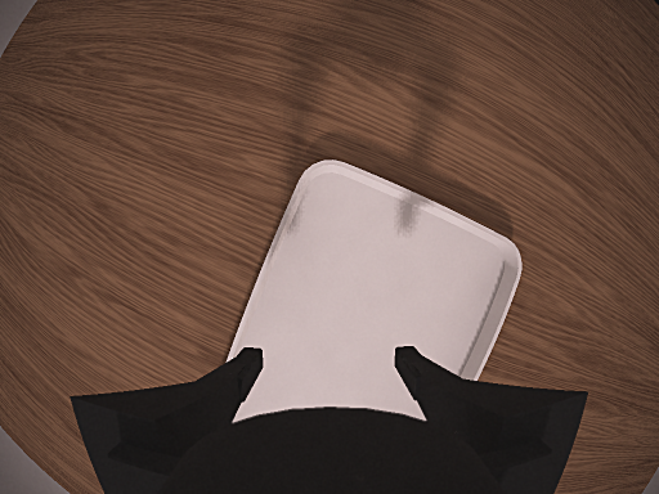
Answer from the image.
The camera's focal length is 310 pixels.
Question: Quick one: depth of the tray at pixel x=370, y=295?
A) 12.1 centimetres B) 18.9 centimetres C) 29.7 centimetres D) 46.6 centimetres
Answer: B

Question: How far back from the lens is the spot at pixel x=214, y=142?
A) 36.8 centimetres B) 19.5 centimetres
Answer: B

Question: The spot at pixel x=108, y=111: less than 50 centimetres from camera?
A) Yes B) No
Answer: A

Question: Depth reading at the spot at pixel x=10, y=198?
A) 2.3 centimetres B) 19.3 centimetres C) 9.5 centimetres D) 4.6 centimetres
Answer: B

Question: Give me the depth of the spot at pixel x=258, y=147.
A) 19.5 centimetres B) 13.8 centimetres
Answer: A

Question: How far back from the lens is the spot at pixel x=382, y=363?
A) 18.8 centimetres B) 12.2 centimetres
Answer: A

